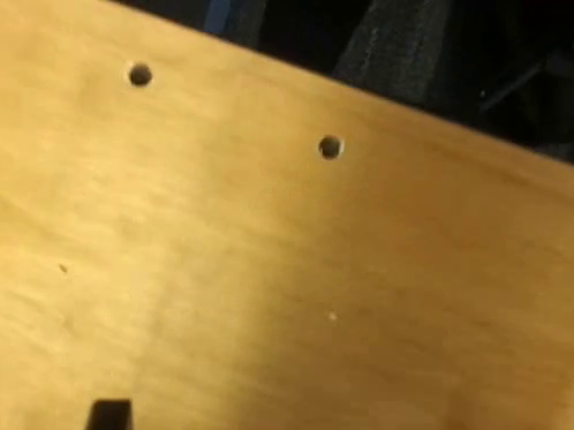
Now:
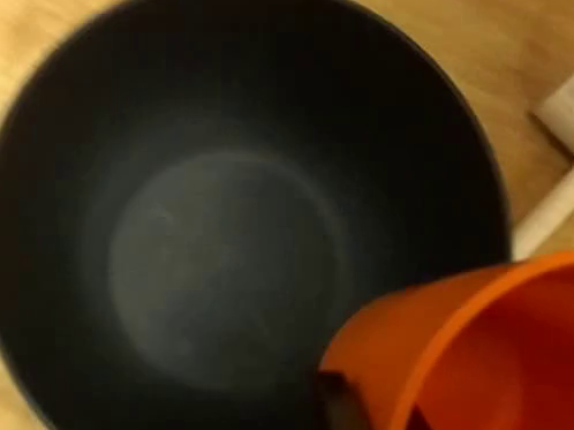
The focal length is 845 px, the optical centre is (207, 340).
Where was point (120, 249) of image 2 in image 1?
out of view
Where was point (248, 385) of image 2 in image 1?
out of view
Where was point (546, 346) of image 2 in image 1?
out of view
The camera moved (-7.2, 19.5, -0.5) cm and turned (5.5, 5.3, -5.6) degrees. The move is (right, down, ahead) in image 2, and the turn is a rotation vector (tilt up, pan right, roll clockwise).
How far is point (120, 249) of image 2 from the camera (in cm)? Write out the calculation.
Same point in image 1: out of view, so can't triangulate
Estimated depth ≈ 32.2 cm
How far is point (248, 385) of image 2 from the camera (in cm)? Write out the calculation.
Same point in image 1: out of view, so can't triangulate
Estimated depth ≈ 32.6 cm
